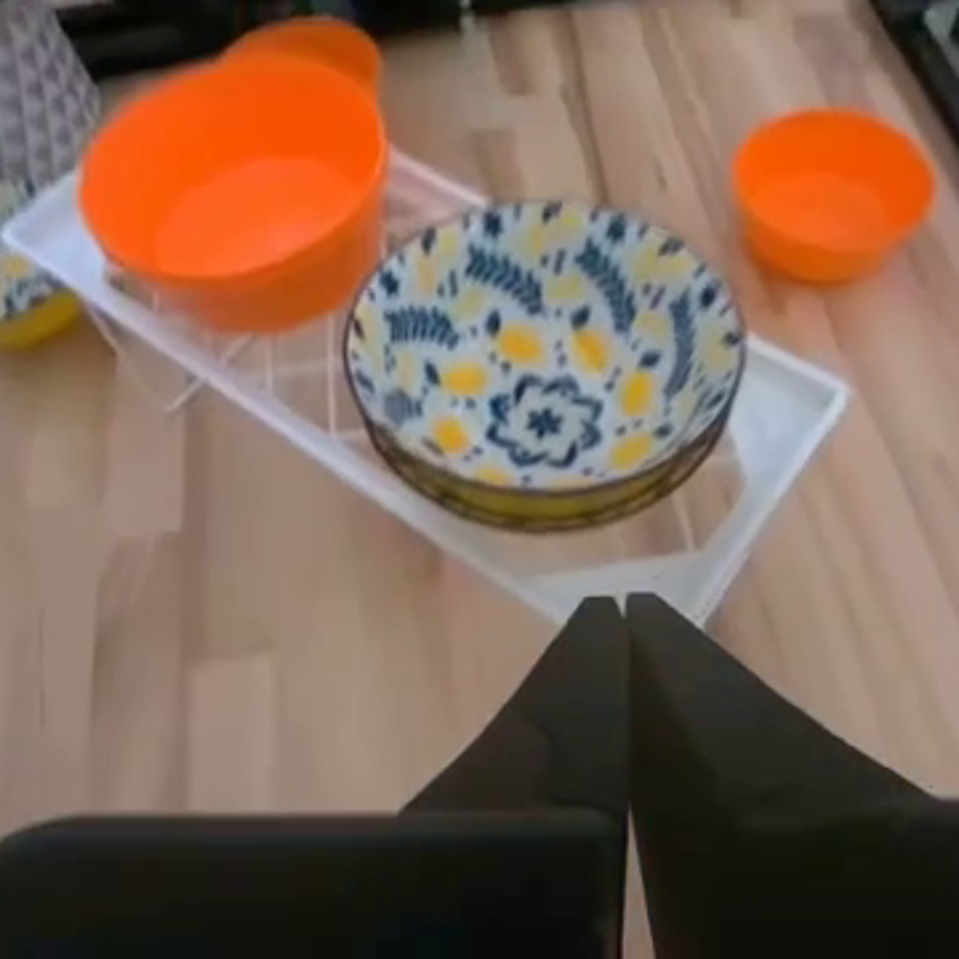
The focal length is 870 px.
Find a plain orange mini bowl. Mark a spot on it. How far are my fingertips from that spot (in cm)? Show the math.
Where the fingertips would meet: pixel (621, 632), depth: about 10.9 cm
Plain orange mini bowl: pixel (832, 174), depth: about 56.7 cm
Ahead = object depth - fingertip depth = 56.7 - 10.9 = 45.8 cm
Right of the fingertips: about 18.4 cm
Down from the fingertips: about -22.3 cm
Straight-line distance = sqrt(ahead^2 + right^2 + down^2) = sqrt(45.8^2 + 18.4^2 + (-22.3)^2) = 54.2 cm
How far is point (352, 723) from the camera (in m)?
0.424
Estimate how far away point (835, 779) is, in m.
0.063
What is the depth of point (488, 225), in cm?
29.3
